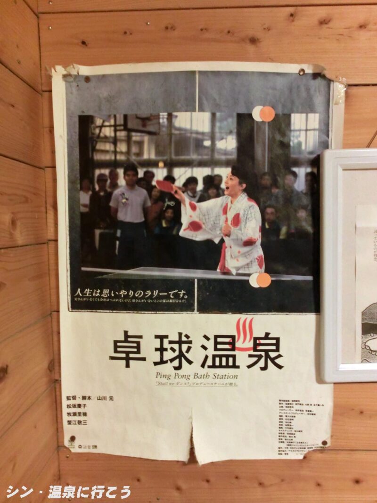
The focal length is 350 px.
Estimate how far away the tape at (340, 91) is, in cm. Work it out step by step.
Opposite edges: (340, 77), (339, 104)
Physical size: about 4.7 cm
Size in the image = sqrt((340 - 339)^2 + (104 - 77)^2) = 27 px
Depth = focal length * physical size / size in the image = 350 * 4.7 / 27 = 60.9 cm
